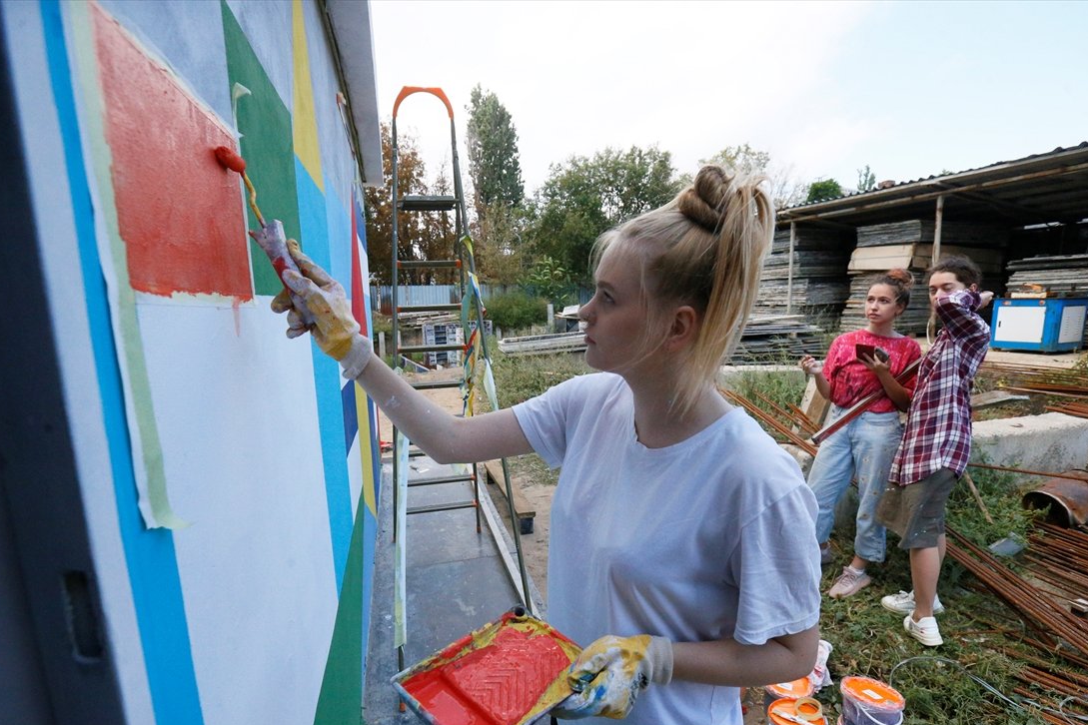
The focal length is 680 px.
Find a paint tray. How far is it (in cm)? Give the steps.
Pixel: (491, 685)
Edge pixels: (427, 721), (570, 640)
Apparent size = sqrt((570 - 427)^2 + (721 - 640)^2) = 164 px
Physical size ≈ 27.1 cm
Distance = focal length * physical size / apparent size = 680 * 27.1 / 164 = 112.4 cm
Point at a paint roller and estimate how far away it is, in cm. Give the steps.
Pixel: (266, 228)
Edge pixels: (224, 145), (311, 323)
Apparent size = sqrt((311 - 224)^2 + (323 - 145)^2) = 198 px
Physical size ≈ 29.3 cm
Distance = focal length * physical size / apparent size = 680 * 29.3 / 198 = 100.6 cm
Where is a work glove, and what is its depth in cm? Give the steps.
Pixel: (322, 313)
Edge pixels: (289, 240), (362, 370)
Apparent size = sqrt((362 - 289)^2 + (370 - 240)^2) = 149 px
Physical size ≈ 23.9 cm
Distance = focal length * physical size / apparent size = 680 * 23.9 / 149 = 109.1 cm
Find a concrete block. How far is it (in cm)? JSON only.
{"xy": [1034, 443], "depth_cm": 350.9}
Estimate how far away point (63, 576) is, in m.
0.620
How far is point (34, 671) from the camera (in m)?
0.622
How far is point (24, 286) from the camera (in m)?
0.596
